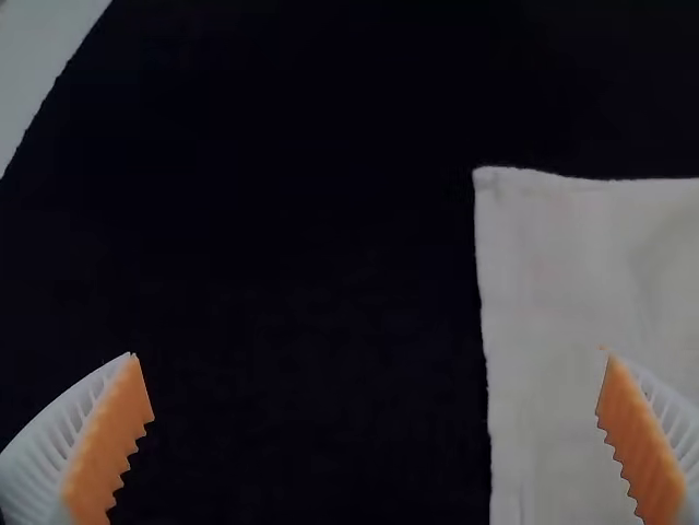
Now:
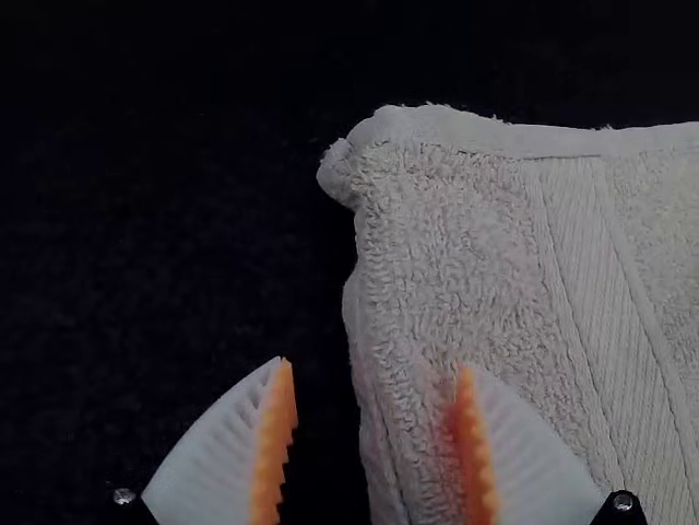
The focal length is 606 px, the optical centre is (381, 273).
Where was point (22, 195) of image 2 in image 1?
[364, 161]
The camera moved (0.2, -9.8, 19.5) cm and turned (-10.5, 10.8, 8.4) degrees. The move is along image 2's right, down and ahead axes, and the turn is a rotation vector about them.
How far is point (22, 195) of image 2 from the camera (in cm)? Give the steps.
Same point in image 1: (364, 161)
Lens distortion: too large to triangulate
Estimated depth ≈ 11.9 cm
